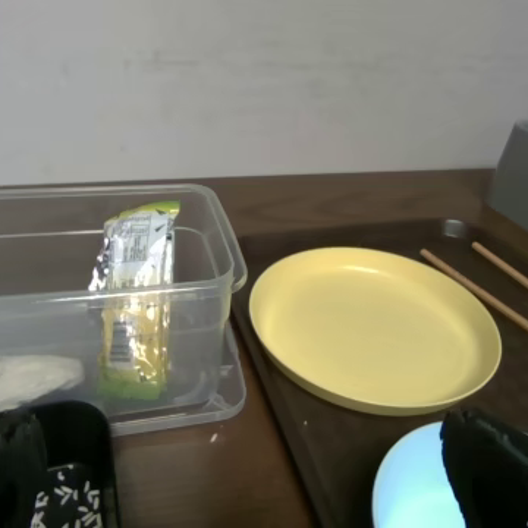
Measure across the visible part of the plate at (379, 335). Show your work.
True size: about 17.9 cm
Edge pixels: (251, 295), (497, 368)
Apparent size = sqrt((497 - 251)^2 + (368 - 295)^2) = 257 px
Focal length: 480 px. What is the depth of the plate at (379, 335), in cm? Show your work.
Distance from the camera = focal length * true size / apparent size = 480 * 17.9 / 257 = 33.4 cm
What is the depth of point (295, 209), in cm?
55.1
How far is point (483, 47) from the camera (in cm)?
60.0
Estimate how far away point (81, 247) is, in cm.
35.2
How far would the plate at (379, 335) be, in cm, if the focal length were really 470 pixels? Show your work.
Distance from the camera = focal length * true size / apparent size = 470 * 17.9 / 257 = 32.7 cm
